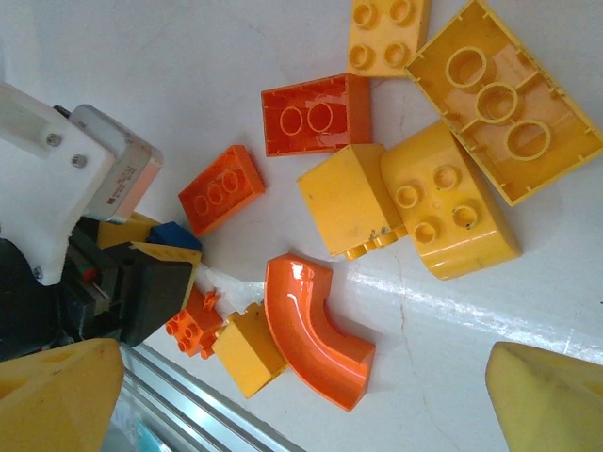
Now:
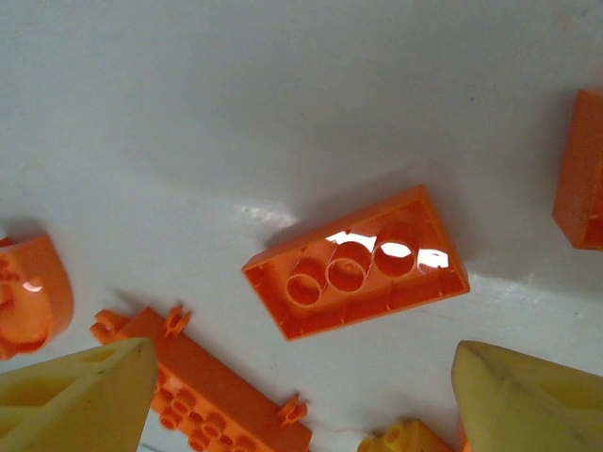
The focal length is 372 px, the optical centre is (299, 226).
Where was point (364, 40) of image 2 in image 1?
[223, 83]
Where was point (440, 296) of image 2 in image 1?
[245, 198]
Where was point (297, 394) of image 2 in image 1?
[215, 289]
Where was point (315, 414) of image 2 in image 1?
[223, 305]
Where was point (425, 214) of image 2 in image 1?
[238, 156]
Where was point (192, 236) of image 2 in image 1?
[170, 188]
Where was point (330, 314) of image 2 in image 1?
[214, 220]
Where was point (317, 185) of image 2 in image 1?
[214, 153]
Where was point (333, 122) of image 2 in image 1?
[217, 121]
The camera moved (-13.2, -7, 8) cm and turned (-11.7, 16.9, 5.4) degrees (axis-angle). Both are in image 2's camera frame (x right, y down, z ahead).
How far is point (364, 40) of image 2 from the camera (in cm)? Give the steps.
Same point in image 1: (223, 83)
Lens distortion: small
Without the rotation = (223, 83) rotated by (11.7, -16.9, -5.4) degrees = (58, -24)
Parallax in x = 58 - 364 = -306 px
Pixels from centre = 58 - 299 = -241 px
Depth = (focal length · move right - pixels from centre · move ahead) / parallax = (372 · (-13.2) - (-241) · 8) / (-306) = (-4910.4 - (-1928)) / (-306) = -2982.4 / (-306) = 9.7 cm
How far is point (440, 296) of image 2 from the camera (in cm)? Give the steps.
Same point in image 1: (245, 198)
Lens distortion: small
Without the rotation = (245, 198) rotated by (11.7, -16.9, -5.4) degrees = (113, 124)
Parallax in x = 113 - 440 = -327 px
Pixels from centre = 113 - 299 = -186 px
Depth = (focal length · move right - pixels from centre · move ahead) / parallax = (372 · (-13.2) - (-186) · 8) / (-327) = (-4910.4 - (-1488)) / (-327) = -3422.4 / (-327) = 10.5 cm
